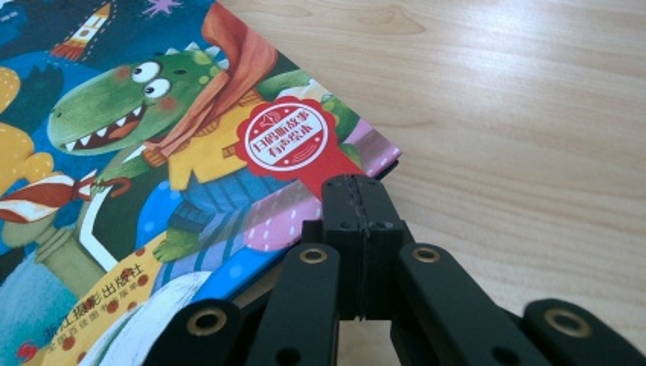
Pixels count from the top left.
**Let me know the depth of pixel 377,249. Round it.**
3in

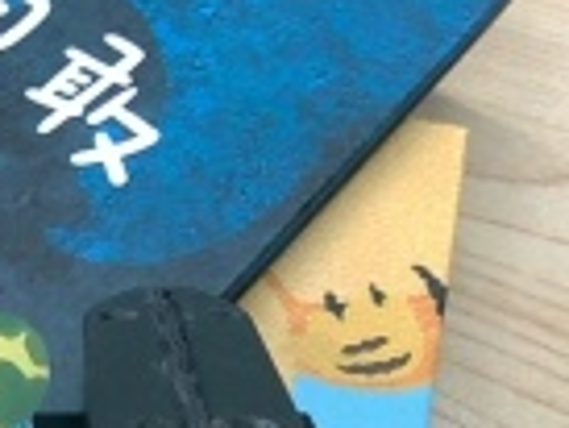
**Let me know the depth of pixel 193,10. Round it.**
6in

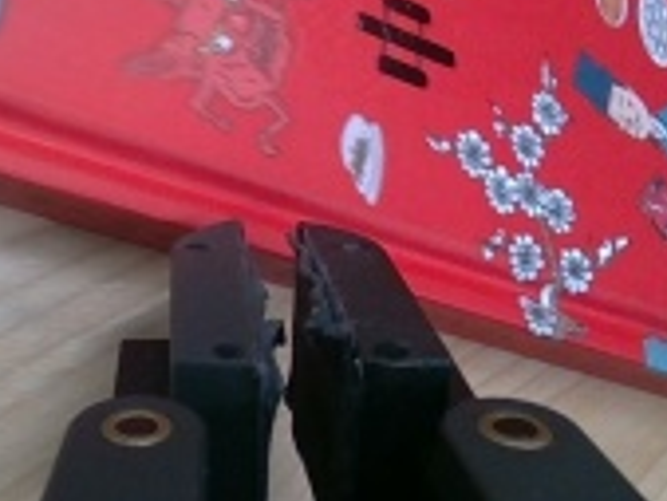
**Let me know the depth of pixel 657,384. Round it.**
6in

